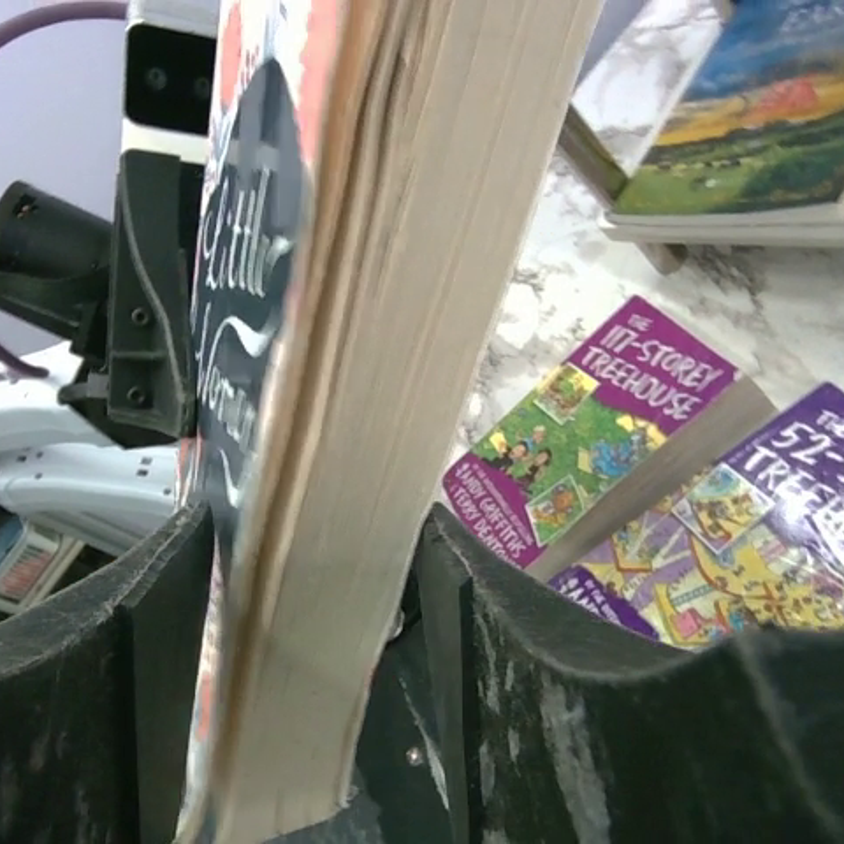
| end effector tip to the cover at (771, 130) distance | 0.384 meters. |
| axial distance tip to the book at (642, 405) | 0.205 meters. |
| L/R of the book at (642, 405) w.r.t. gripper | Right. |
